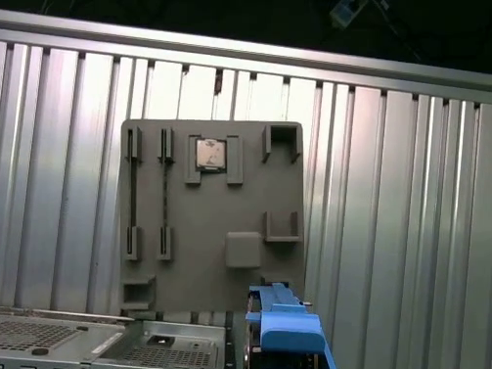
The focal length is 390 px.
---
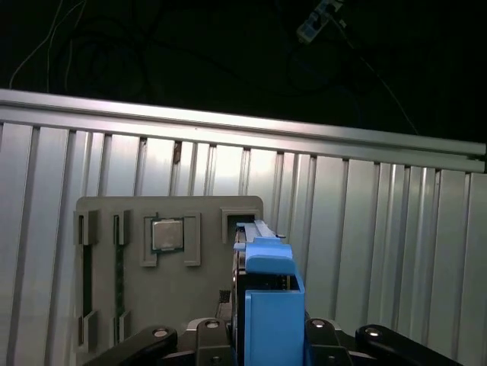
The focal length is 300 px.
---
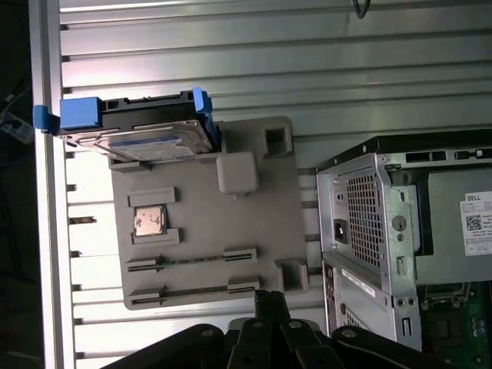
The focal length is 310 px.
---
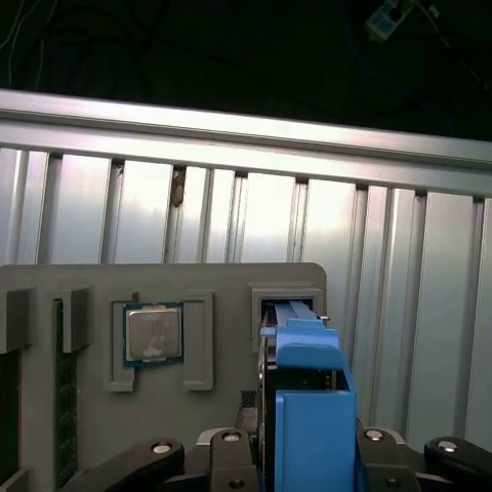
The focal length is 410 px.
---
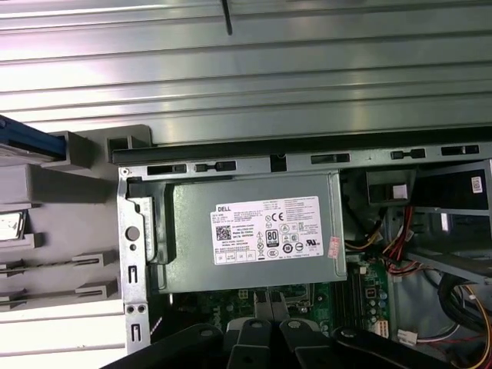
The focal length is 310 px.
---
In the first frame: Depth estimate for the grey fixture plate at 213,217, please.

440 millimetres

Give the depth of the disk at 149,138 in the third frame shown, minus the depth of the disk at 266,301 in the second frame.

129 millimetres

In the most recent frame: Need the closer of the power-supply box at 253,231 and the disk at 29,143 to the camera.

the power-supply box

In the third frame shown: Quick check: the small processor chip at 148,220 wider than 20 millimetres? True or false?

true

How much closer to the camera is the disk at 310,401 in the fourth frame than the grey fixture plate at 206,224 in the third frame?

250 millimetres

